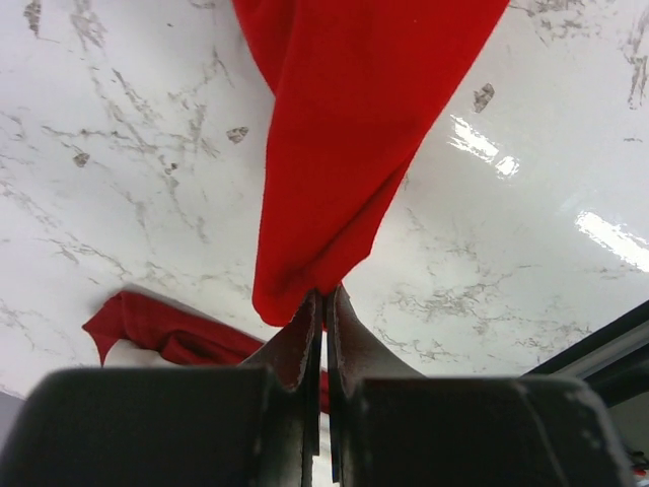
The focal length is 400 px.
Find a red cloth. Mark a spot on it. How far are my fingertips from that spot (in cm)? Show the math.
Where the fingertips would meet: pixel (325, 294), depth ≈ 14.9 cm
Red cloth: pixel (186, 339), depth ≈ 24.6 cm
Ahead = object depth − fingertip depth = 24.6 − 14.9 = 9.7 cm
Right of the fingertips ≈ -8.8 cm
Down from the fingertips ≈ 4.0 cm
Distance = √(ahead² + right² + down²) = √(9.7² + (-8.8)² + 4.0²) = 13.7 cm
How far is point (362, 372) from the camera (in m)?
0.074
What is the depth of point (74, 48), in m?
0.166
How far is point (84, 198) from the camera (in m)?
0.212
